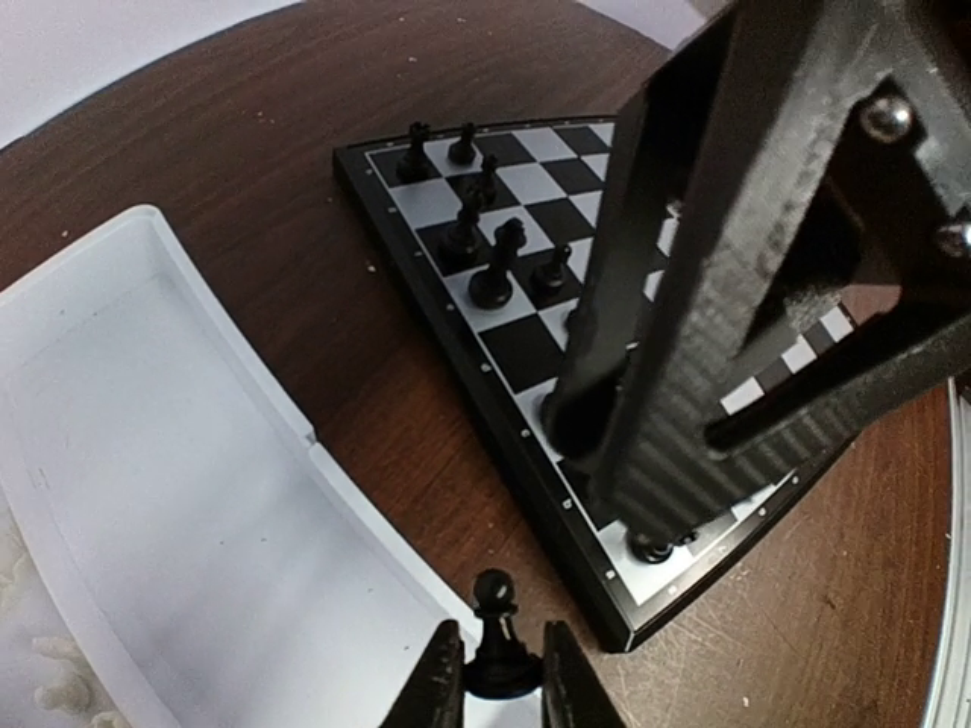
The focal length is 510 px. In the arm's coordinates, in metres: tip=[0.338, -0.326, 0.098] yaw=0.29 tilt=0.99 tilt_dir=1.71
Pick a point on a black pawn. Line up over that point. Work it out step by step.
Black pawn: at (504, 671)
Where the gripper would land: (504, 642)
Offset right in the picture: about -0.003 m
Offset up in the picture: about -0.005 m
Picture right, in the arm's axes = (cos(yaw), sin(yaw)) = (cos(0.29), sin(0.29)) = (0.958, 0.286)
Picture up, in the arm's axes = (-sin(yaw), cos(yaw)) = (-0.286, 0.958)
Move = offset right * picture right + offset up * picture up = -0.003 * (0.958, 0.286) + (-0.005) * (-0.286, 0.958) = (-0.001, -0.006) m
Goal = tip + move = (0.338, -0.326) + (-0.001, -0.006) = (0.337, -0.332) m
Distance to move = sqrt((-0.001)^2 + (-0.006)^2) = 0.006 m
Lined up before the move (within 0.02 m)? 0.006 < 0.02, so yes
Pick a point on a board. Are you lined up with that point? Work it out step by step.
Board: at (504, 352)
Where the gripper would land: (504, 642)
Offset right in the picture: about 0.015 m
Offset up in the picture: about 0.116 m
Picture right, in the arm's axes = (cos(yaw), sin(yaw)) = (cos(0.29), sin(0.29)) = (0.958, 0.286)
Picture up, in the arm's axes = (-sin(yaw), cos(yaw)) = (-0.286, 0.958)
Move = offset right * picture right + offset up * picture up = 0.015 * (0.958, 0.286) + 0.116 * (-0.286, 0.958) = (-0.019, 0.115) m
Goal = tip + move = (0.338, -0.326) + (-0.019, 0.115) = (0.319, -0.211) m
Distance to move = sqrt((-0.019)^2 + 0.115^2) = 0.117 m
Lined up (within 0.02 m)? 0.117 >= 0.02, so no
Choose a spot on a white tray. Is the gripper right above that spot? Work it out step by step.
White tray: at (231, 584)
Where the gripper would land: (504, 642)
Offset right in the picture: about -0.080 m
Offset up in the picture: about 0.013 m
Picture right, in the arm's axes = (cos(yaw), sin(yaw)) = (cos(0.29), sin(0.29)) = (0.958, 0.286)
Picture up, in the arm's axes = (-sin(yaw), cos(yaw)) = (-0.286, 0.958)
Move = offset right * picture right + offset up * picture up = -0.080 * (0.958, 0.286) + 0.013 * (-0.286, 0.958) = (-0.080, -0.010) m
Goal = tip + move = (0.338, -0.326) + (-0.080, -0.010) = (0.258, -0.336) m
Distance to move = sqrt((-0.080)^2 + (-0.010)^2) = 0.081 m
Lined up (within 0.02 m)? 0.081 >= 0.02, so no
